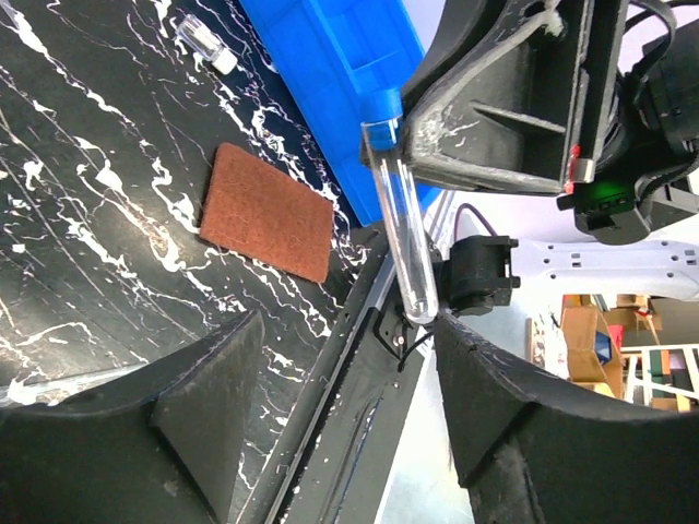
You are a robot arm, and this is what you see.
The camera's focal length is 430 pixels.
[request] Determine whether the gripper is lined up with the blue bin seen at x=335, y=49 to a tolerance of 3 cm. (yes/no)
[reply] No
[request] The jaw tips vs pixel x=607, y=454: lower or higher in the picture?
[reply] Higher
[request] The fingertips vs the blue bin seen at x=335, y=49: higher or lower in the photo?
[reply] Lower
